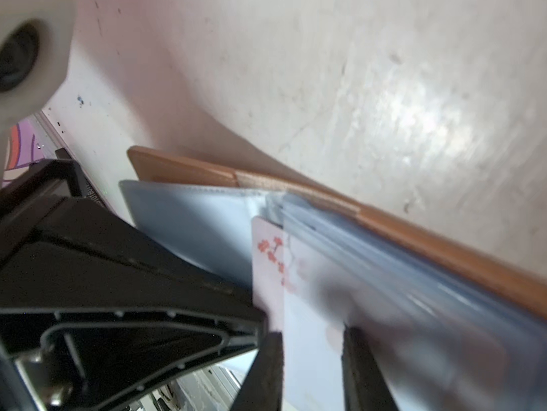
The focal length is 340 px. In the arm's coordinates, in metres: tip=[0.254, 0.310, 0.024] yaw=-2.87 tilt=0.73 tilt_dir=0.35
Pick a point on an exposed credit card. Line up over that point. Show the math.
Exposed credit card: at (266, 255)
Going straight down, the gripper lands at: (341, 324)
Offset right in the image ~ -0.030 m
Offset up in the image ~ 0.008 m
Image right, in the arm's axes = (cos(yaw), sin(yaw)) = (cos(-2.87), sin(-2.87)) = (-0.963, -0.268)
Image up, in the arm's axes = (-sin(yaw), cos(yaw)) = (0.268, -0.963)
Move = offset right * image right + offset up * image up = -0.030 * (-0.963, -0.268) + 0.008 * (0.268, -0.963) = (0.031, 0.000) m
New position = tip + move = (0.254, 0.310) + (0.031, 0.000) = (0.285, 0.310) m
Length of the move = sqrt(0.031**2 + 0.000**2) = 0.031 m
Lined up already (within 0.02 m)? 0.031 >= 0.02, so no
